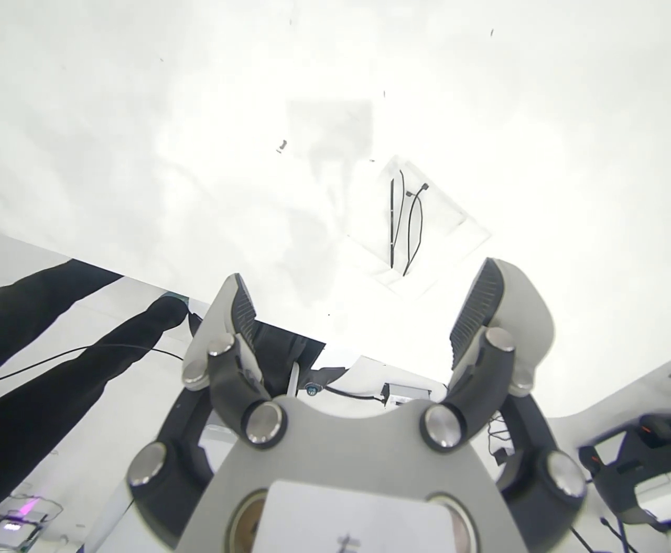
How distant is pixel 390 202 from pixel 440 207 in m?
0.046

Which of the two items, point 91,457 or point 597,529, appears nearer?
point 91,457

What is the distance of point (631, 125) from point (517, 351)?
23.0 cm

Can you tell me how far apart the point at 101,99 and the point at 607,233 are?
452mm

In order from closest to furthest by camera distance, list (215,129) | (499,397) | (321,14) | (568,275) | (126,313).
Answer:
(499,397), (321,14), (215,129), (568,275), (126,313)

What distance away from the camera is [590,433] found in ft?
5.018

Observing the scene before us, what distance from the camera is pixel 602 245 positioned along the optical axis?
22.3cm

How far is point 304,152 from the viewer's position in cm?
19.9

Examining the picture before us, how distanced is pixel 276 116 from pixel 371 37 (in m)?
0.088

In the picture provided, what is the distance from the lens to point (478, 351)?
0.071m

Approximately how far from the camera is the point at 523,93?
171 mm

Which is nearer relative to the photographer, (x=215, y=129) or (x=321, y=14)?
(x=321, y=14)

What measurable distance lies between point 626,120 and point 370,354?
1.080 feet

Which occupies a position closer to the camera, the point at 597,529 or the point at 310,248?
the point at 310,248

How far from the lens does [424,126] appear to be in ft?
0.606

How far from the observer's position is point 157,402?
1581 millimetres

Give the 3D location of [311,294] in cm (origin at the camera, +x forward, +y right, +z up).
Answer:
(27.2, -5.1, -4.2)

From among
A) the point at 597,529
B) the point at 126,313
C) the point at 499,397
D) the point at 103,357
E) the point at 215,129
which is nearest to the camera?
the point at 499,397

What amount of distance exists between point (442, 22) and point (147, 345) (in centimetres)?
115.3

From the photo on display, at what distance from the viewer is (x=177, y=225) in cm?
23.8

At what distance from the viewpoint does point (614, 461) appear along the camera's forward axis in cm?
146.2

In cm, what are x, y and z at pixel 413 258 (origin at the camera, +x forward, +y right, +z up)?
(24.2, 6.0, 0.0)

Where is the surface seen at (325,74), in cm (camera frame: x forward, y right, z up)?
(17.2, -2.2, 13.6)
